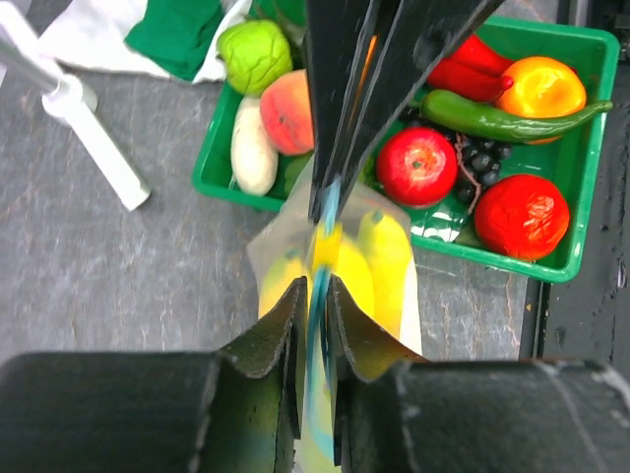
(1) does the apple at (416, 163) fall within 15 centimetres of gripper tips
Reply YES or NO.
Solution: NO.
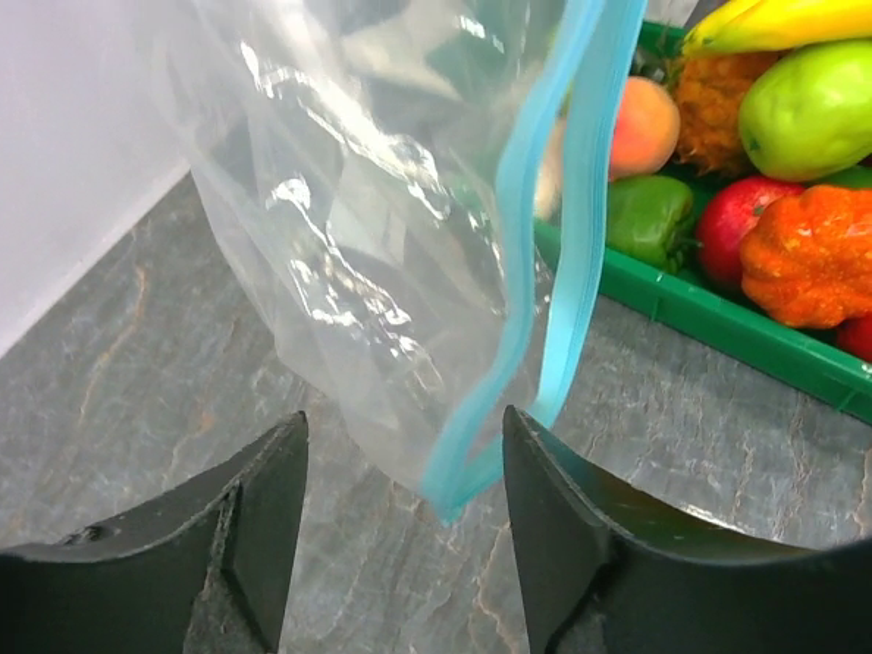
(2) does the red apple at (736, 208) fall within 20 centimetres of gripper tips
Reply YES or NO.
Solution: NO.
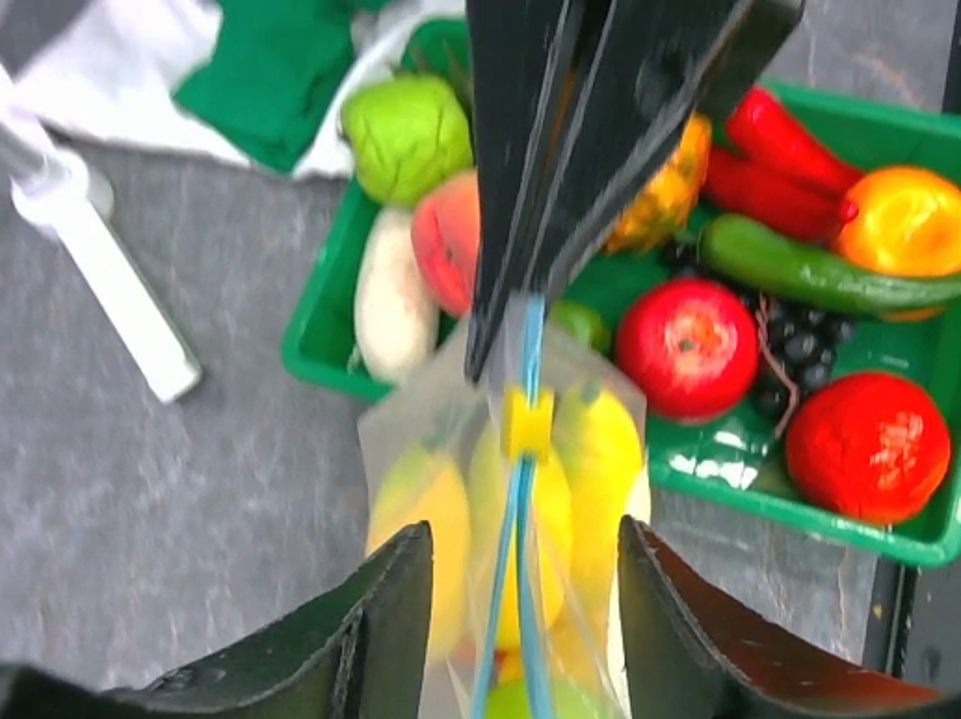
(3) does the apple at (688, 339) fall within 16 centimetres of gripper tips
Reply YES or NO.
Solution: NO.
